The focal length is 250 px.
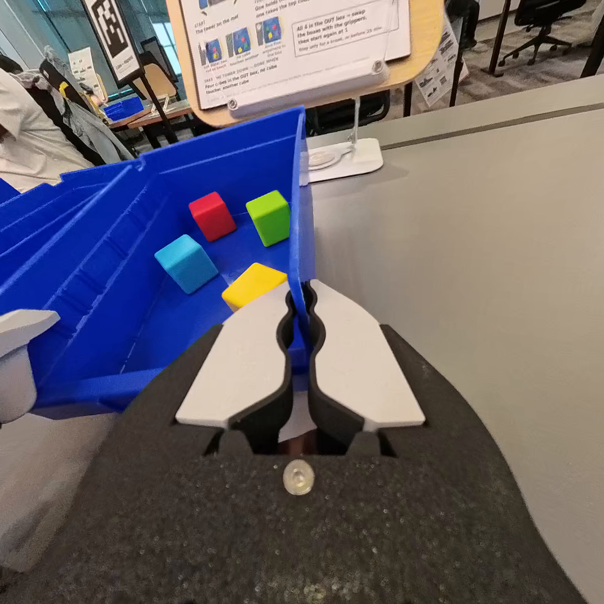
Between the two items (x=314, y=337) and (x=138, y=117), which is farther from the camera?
(x=138, y=117)

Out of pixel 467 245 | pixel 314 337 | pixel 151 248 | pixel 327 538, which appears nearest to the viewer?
pixel 327 538

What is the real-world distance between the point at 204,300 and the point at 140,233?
0.113 metres

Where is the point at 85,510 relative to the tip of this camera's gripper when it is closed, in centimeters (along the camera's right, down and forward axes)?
(-4.0, 4.9, -9.6)

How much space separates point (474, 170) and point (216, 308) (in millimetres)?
388

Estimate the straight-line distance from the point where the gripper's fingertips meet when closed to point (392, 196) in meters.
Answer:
0.280

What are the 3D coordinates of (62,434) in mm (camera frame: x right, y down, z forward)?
(-198, 109, 209)

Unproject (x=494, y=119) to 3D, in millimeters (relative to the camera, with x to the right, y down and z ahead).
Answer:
(345, -325, 452)

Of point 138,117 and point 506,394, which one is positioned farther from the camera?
point 138,117

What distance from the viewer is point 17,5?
387.6cm

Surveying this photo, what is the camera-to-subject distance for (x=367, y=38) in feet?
1.015

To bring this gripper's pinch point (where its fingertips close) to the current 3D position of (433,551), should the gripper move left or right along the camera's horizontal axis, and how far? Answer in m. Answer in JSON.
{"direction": "right", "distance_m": 0.022}

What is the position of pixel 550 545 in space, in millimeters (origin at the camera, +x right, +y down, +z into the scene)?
(112, 110, 114)

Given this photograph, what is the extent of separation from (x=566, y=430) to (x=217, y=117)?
492 mm

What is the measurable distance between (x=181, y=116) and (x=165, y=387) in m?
3.012

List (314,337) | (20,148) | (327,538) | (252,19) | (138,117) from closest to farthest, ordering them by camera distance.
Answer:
(327,538), (314,337), (252,19), (20,148), (138,117)

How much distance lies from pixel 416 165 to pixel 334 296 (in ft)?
1.291

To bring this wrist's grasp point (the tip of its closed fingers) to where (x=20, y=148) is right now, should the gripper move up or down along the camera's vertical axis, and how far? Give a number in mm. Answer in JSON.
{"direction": "up", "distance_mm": 560}

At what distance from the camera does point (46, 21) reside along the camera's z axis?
4.207 meters

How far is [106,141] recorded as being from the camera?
42.51 inches

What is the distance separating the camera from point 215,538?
0.136 ft

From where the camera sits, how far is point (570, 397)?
0.494 ft

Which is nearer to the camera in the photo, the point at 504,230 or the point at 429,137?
the point at 504,230

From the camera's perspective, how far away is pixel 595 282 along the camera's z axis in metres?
0.197

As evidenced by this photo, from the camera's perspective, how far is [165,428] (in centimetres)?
6.1

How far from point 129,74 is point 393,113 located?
2.891 meters

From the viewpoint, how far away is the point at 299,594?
0.037m
